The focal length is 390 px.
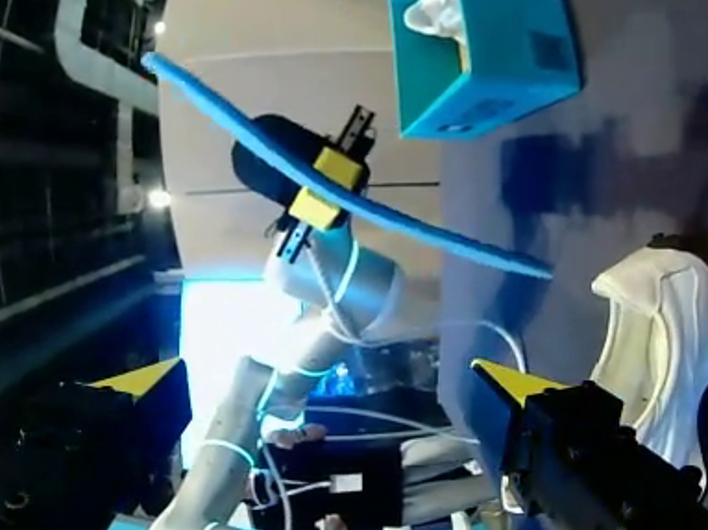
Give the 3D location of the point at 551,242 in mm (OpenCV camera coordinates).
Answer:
(256, -23, 457)

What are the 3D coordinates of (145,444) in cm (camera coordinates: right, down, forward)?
(-5.1, 4.6, 8.0)

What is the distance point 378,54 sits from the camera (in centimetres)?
164.5

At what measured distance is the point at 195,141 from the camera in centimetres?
177.5

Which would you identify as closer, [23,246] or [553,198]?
[553,198]

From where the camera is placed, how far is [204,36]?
61.88 inches

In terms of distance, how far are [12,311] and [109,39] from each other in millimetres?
3704

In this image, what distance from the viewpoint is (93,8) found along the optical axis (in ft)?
10.812

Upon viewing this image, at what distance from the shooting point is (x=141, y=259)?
5041 millimetres

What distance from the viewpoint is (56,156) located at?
3439mm

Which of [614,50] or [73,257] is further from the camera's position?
[73,257]

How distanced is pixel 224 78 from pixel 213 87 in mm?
74

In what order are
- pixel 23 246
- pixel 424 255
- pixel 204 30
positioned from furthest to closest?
pixel 23 246, pixel 424 255, pixel 204 30

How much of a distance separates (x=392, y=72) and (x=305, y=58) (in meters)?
0.423

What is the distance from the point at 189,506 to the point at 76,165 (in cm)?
491.0

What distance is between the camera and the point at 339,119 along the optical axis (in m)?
1.782

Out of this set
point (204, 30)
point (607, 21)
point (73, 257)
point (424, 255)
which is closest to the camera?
point (607, 21)

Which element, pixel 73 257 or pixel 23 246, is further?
pixel 73 257

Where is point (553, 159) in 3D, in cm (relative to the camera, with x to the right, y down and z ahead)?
(25.4, -12.6, 43.2)

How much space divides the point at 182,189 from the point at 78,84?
354.1cm

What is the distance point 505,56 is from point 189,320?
1.934 m

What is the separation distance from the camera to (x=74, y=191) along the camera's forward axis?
3.848 meters

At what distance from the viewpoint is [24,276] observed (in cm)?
309.0
